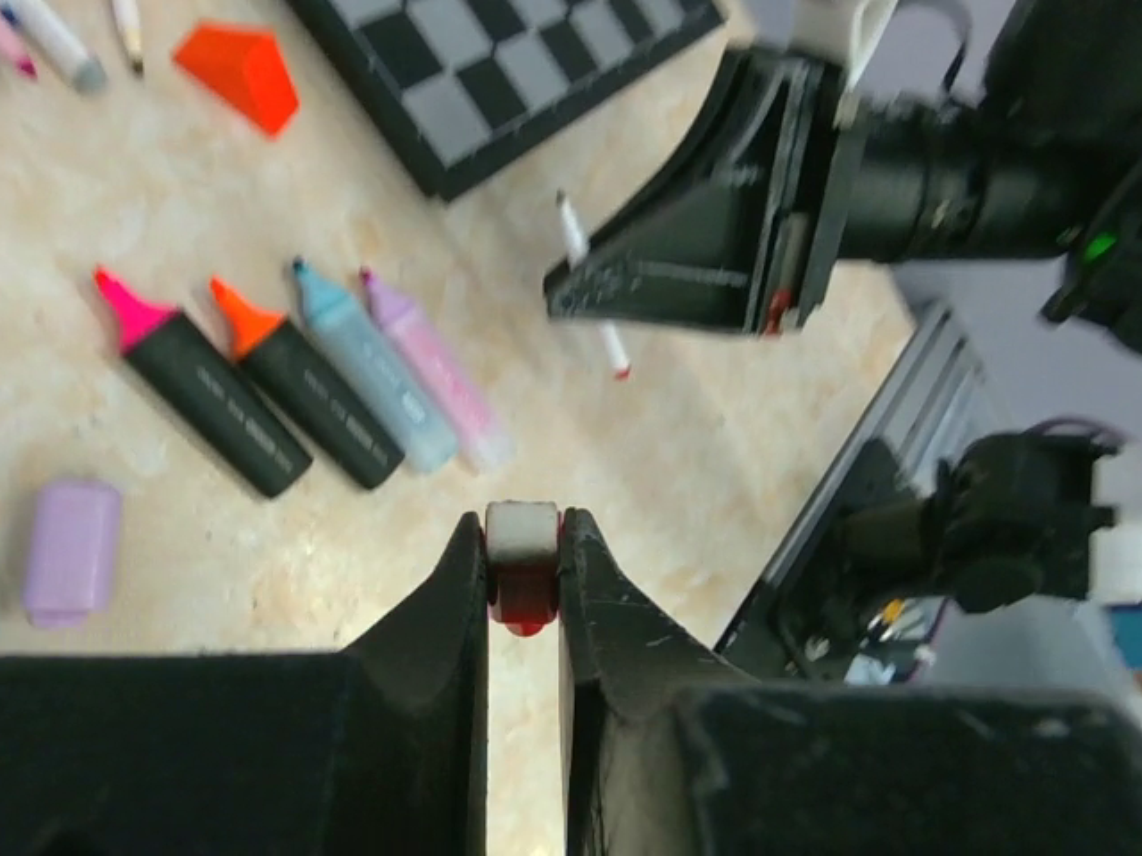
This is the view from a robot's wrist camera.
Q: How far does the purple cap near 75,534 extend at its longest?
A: 1.8 in
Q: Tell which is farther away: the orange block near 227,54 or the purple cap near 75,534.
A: The orange block
